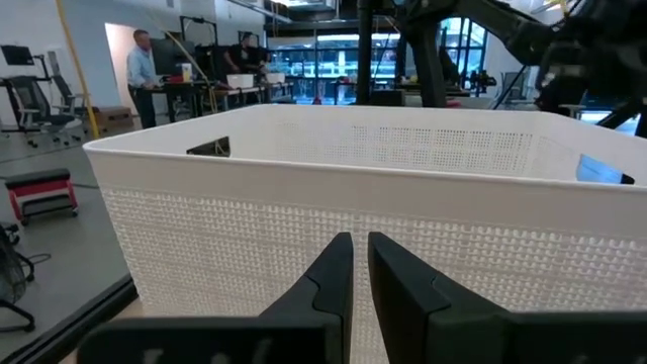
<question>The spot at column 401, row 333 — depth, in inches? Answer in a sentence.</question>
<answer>From the viewpoint of this photo, the spot at column 401, row 333 is 2.9 in away.</answer>
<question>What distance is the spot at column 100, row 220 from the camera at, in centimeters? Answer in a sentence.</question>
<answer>Measured from the camera, the spot at column 100, row 220 is 239.0 cm away.</answer>
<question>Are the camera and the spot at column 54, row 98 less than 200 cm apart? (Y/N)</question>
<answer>N</answer>
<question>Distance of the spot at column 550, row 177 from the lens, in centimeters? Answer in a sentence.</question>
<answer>The distance from the camera to the spot at column 550, row 177 is 34.6 cm.</answer>
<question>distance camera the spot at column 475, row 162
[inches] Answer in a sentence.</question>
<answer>In camera coordinates, the spot at column 475, row 162 has a depth of 16.1 in.</answer>
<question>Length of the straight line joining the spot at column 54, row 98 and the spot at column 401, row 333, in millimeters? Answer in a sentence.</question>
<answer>Measured point to point, the spot at column 54, row 98 and the spot at column 401, row 333 are 6010 mm apart.</answer>
